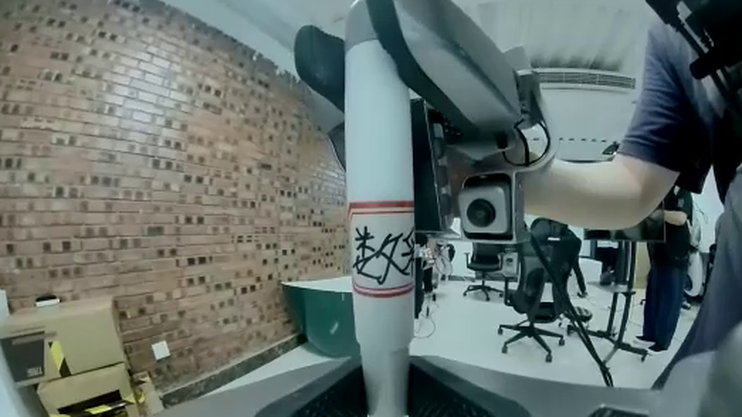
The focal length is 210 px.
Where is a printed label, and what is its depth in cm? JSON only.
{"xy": [380, 227], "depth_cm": 7.3}
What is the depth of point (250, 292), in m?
1.367
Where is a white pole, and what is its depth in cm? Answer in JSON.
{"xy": [380, 195], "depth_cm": 7.1}
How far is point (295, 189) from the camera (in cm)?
174.7
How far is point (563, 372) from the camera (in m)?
1.165
